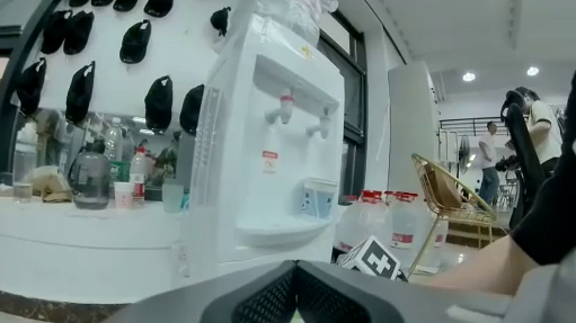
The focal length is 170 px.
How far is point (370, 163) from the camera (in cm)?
160.8
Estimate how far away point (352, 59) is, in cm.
149.5
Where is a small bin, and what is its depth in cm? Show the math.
Location: (318, 196)
Edges: (314, 216), (321, 180)
Span in the image = sqrt((321 - 314)^2 + (216 - 180)^2) = 37 px
Real span ≈ 7.1 cm
Distance from the camera = focal length * real span / span in the image = 170 * 7.1 / 37 = 32.6 cm
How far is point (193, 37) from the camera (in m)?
0.685
